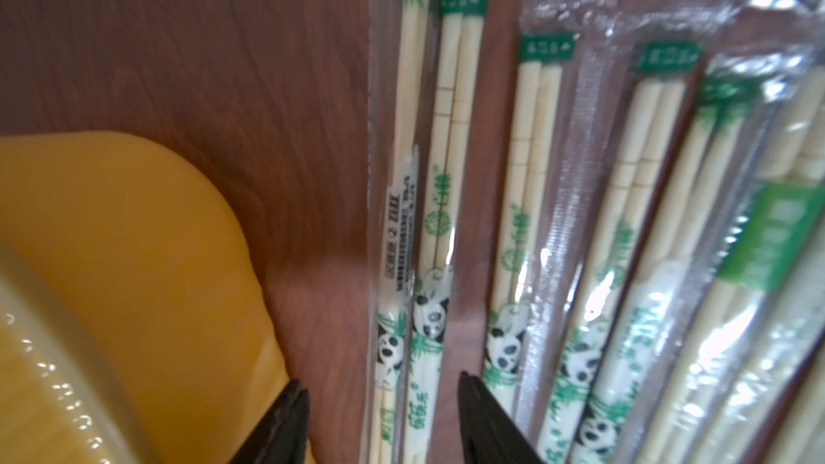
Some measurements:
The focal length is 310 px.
### which way to nudge the arm for the paired disposable chopsticks at x=434, y=212, left or right
right

### Based on the wrist camera, what up or down move of the end effector aligns it with the paired disposable chopsticks at x=434, y=212 in centimetres? A rough figure will do. Leave out the unit. Count down as positive.
-4

